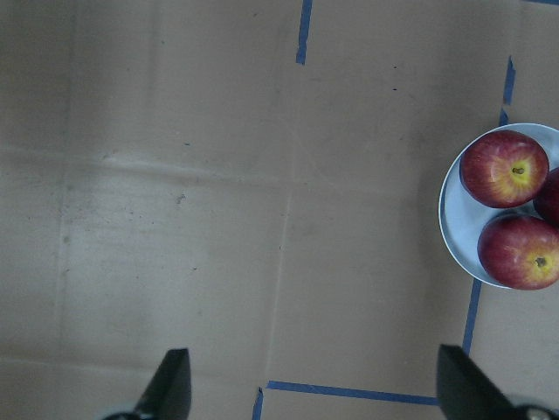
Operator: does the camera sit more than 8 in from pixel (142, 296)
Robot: yes
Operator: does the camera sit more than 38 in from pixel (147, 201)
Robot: no
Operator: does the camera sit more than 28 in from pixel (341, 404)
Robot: no
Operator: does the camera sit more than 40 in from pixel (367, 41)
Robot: no
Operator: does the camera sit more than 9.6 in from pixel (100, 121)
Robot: yes
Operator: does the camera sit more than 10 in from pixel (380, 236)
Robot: yes
